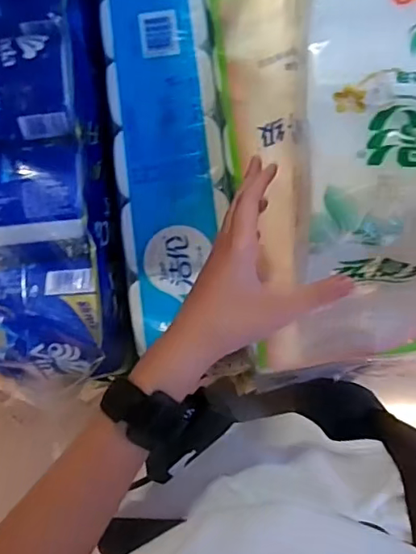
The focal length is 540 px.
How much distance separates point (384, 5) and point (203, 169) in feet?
0.624

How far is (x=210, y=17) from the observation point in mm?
542

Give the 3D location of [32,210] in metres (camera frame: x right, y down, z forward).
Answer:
(-0.139, -0.052, 0.427)

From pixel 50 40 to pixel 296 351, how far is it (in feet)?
1.099

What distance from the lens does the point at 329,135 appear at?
1.287 feet

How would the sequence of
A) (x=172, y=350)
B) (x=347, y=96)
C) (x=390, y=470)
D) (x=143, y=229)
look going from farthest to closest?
(x=143, y=229) > (x=390, y=470) > (x=347, y=96) > (x=172, y=350)

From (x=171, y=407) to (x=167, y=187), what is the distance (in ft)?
0.743

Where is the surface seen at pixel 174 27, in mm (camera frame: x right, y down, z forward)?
(-32, -236, 521)

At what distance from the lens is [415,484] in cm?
43.3

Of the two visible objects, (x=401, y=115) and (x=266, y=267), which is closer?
(x=401, y=115)

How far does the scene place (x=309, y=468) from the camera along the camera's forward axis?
16.92 inches

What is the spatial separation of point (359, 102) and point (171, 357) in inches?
8.80

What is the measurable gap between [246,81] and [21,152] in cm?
22.8

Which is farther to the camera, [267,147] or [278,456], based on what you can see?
[267,147]

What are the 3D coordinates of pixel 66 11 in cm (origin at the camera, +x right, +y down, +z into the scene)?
(-11.9, -22.2, 45.8)

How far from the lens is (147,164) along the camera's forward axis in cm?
50.4

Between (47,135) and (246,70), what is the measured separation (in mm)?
207

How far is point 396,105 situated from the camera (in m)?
0.388

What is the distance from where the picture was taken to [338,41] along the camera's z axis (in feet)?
1.331

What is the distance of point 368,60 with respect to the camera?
39.8 cm

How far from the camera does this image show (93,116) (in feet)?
1.640

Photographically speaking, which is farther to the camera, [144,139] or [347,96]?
[144,139]

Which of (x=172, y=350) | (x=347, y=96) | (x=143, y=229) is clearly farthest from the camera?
(x=143, y=229)
